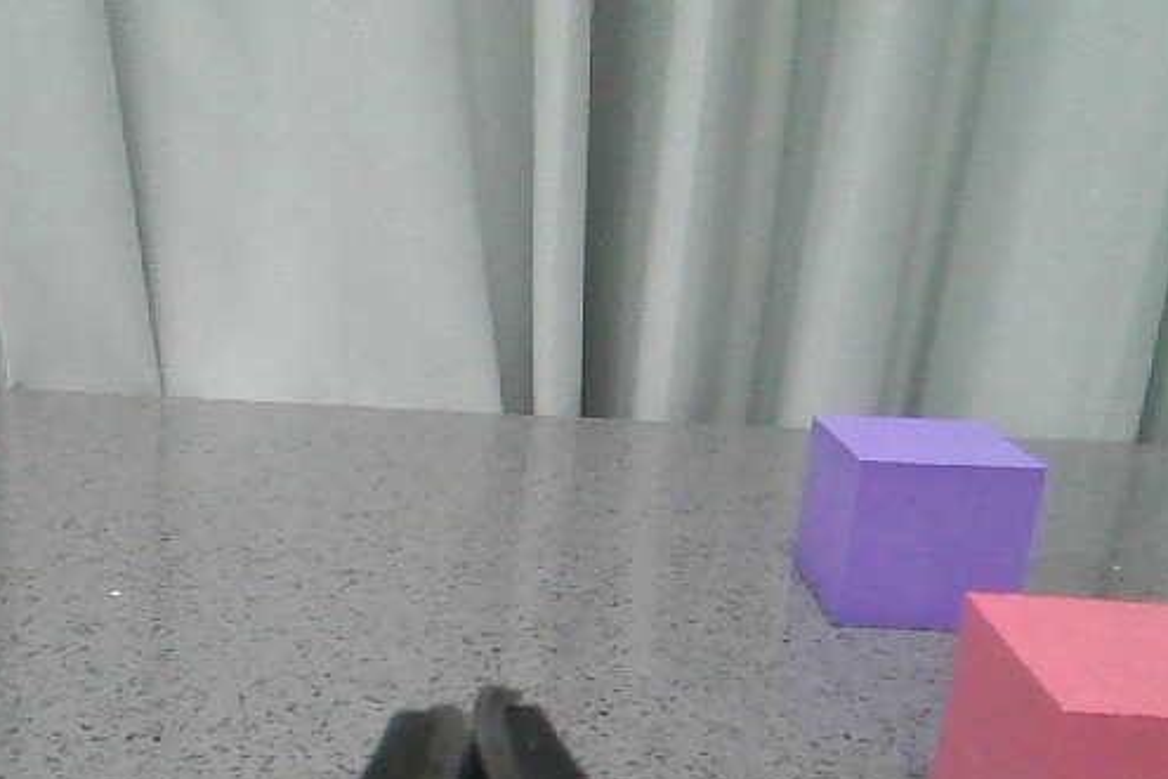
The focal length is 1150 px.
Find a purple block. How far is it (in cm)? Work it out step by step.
Location: (914, 518)
Endpoints: (801, 518), (1037, 530)
Span in pixels = √((1037 - 801)² + (530 - 518)²) = 236 px
Physical span ≈ 8.0 cm
Depth = focal length × physical span / span in pixels = 1150 × 8.0 / 236 = 39.0 cm
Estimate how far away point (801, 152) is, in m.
0.640
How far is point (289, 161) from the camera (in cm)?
62.4
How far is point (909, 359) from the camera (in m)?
0.678
